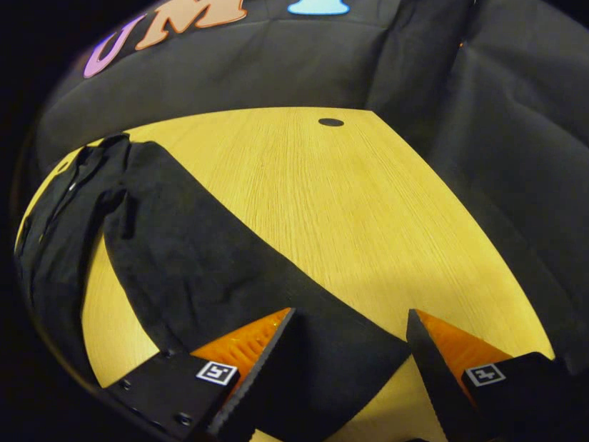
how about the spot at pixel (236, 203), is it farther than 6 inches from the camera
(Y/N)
Y.

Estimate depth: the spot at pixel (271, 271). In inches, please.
7.4 inches.

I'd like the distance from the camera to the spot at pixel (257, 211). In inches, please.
9.5 inches.

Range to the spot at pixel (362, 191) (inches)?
10.8 inches.

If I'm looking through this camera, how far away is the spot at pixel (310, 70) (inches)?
21.6 inches.

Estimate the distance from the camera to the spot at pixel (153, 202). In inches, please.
10.3 inches.

